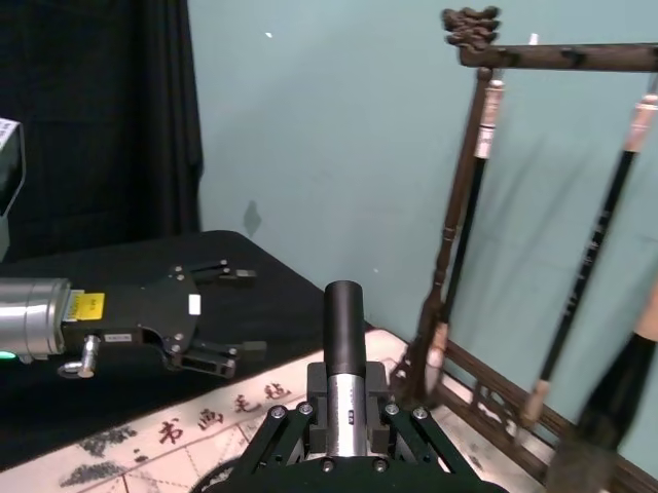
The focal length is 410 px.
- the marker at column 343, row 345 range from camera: 165 millimetres
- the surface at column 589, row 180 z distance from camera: 342 millimetres
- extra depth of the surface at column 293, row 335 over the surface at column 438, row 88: 90 millimetres
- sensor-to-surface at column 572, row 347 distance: 373 millimetres
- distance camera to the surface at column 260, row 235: 797 millimetres
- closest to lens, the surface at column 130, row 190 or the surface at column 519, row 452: The surface at column 519, row 452
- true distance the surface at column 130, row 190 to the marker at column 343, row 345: 884 millimetres
